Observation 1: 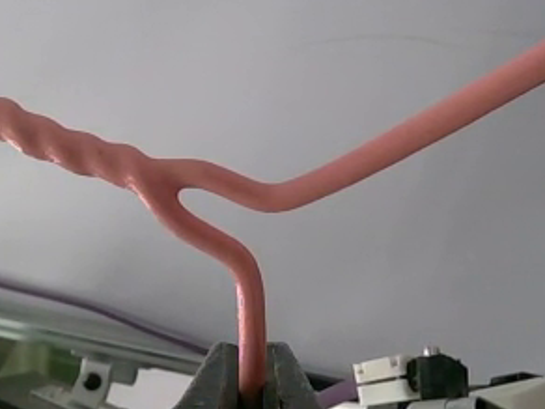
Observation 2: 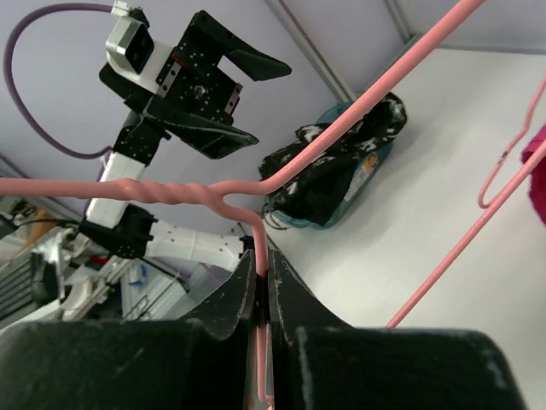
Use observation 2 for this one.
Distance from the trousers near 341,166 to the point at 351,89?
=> 0.394 meters
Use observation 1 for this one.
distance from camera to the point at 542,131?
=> 0.698 meters
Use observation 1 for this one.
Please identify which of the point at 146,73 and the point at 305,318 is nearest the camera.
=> the point at 146,73
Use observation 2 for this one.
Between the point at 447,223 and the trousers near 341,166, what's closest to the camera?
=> the point at 447,223
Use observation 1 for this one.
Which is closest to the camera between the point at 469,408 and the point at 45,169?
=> the point at 469,408
